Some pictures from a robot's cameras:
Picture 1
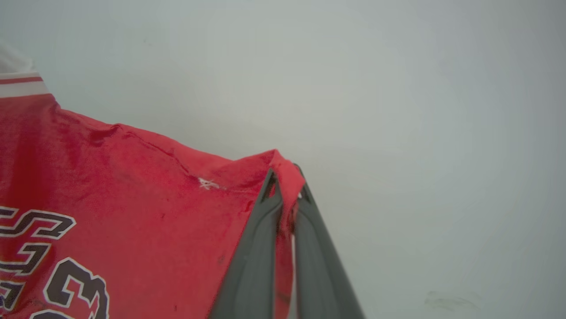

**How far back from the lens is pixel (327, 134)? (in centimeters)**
33.3

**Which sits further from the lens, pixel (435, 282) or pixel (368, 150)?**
pixel (435, 282)

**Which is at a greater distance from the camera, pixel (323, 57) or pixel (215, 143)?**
pixel (215, 143)

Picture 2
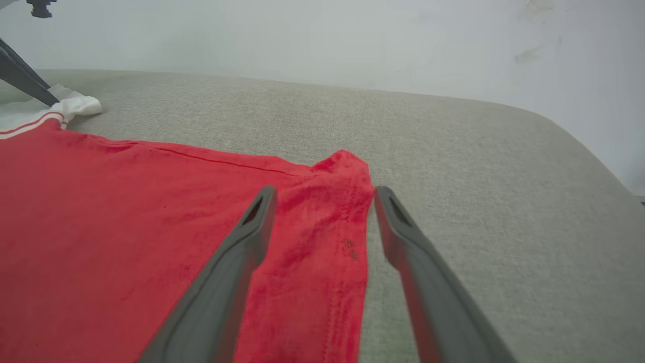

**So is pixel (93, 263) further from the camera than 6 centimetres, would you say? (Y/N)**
Y

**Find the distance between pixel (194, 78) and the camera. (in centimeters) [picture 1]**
36.8

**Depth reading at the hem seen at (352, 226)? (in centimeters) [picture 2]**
15.9

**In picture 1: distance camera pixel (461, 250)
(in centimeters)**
33.5

